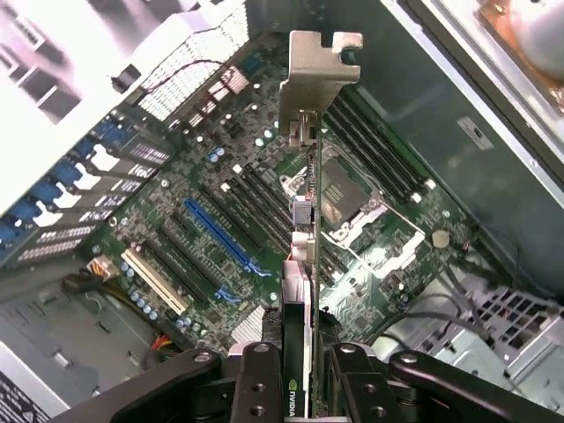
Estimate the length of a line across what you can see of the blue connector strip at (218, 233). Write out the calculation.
Real size ≈ 11.1 cm
Endpoints: (184, 201), (263, 276)
Size in pixels = √((263 − 184)² + (276 − 201)²) = 109 px
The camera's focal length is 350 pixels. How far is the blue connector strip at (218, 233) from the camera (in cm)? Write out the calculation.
Depth = focal length × real size / size in pixels = 350 × 11.1 / 109 = 35.6 cm
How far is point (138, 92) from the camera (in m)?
0.224
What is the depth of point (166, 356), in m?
0.325
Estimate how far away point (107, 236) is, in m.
0.362
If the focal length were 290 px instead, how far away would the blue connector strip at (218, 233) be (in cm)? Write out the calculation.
Depth = focal length × real size / size in pixels = 290 × 11.1 / 109 = 29.5 cm
